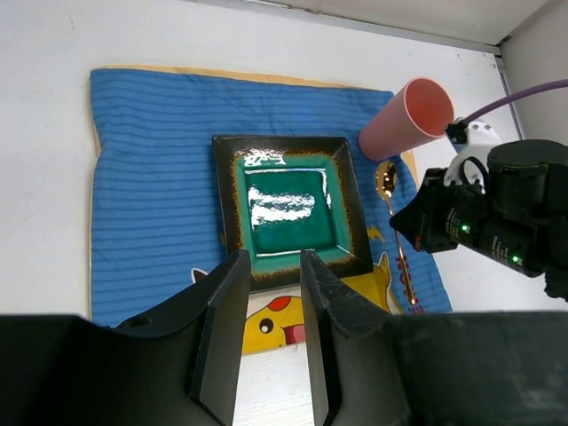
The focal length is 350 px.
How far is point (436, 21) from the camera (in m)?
0.68
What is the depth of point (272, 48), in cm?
54.3
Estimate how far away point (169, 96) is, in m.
0.45
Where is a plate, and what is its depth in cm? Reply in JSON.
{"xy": [288, 191], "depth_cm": 48.5}
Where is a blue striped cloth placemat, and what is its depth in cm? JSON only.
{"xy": [156, 226], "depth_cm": 41.7}
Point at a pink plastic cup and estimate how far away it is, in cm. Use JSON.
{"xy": [387, 129], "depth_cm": 48.3}
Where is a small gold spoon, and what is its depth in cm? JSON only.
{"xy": [385, 175], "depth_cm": 50.2}
